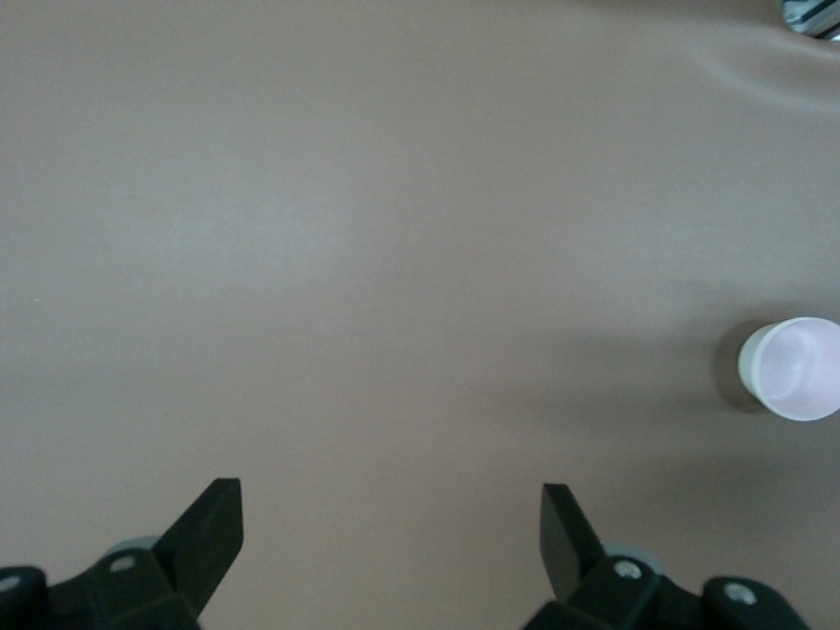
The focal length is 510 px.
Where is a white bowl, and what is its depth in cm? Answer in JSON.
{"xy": [789, 361], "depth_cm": 60.8}
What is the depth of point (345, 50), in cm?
59.4
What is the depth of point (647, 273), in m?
0.613
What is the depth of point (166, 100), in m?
0.599
